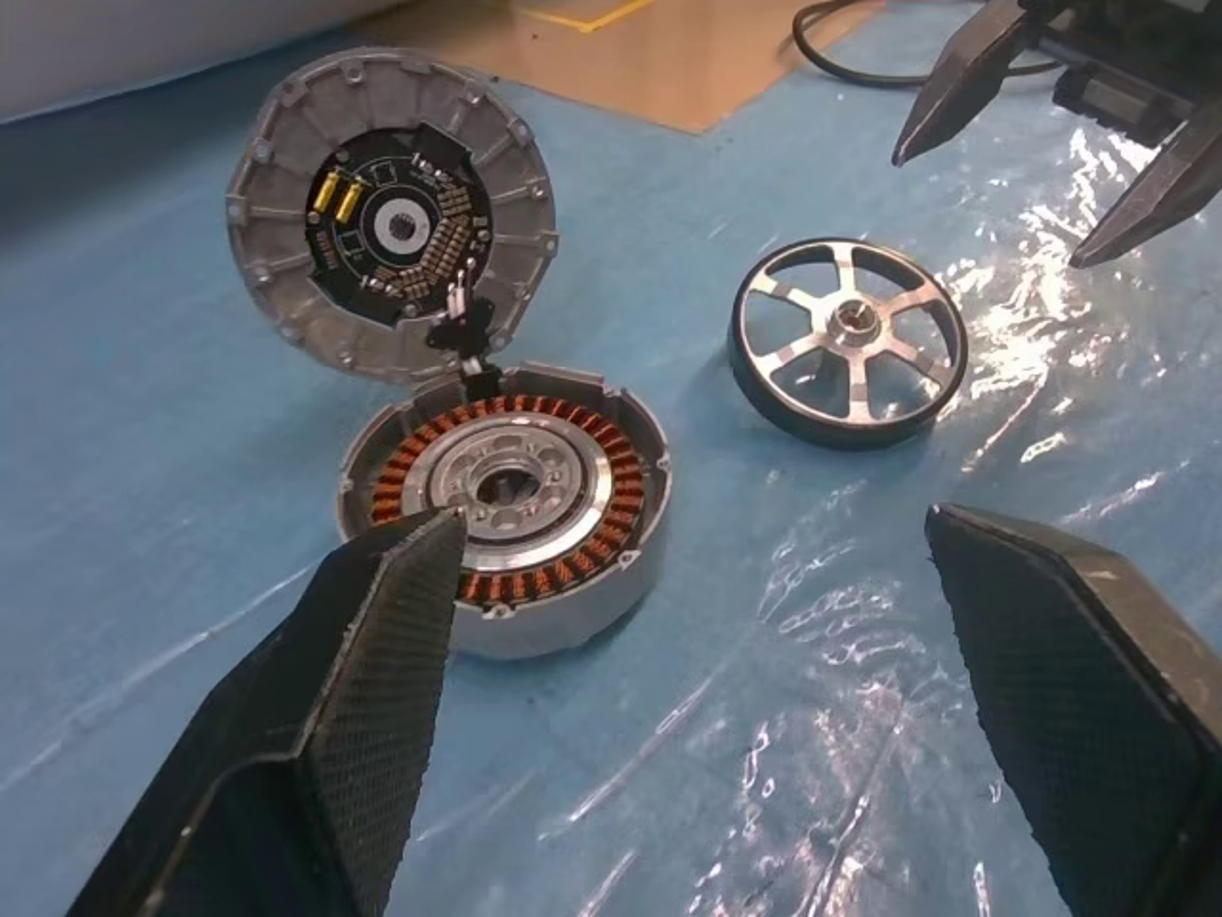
How much jaw opening does the lid require, in meters? Number only. -> 0.087
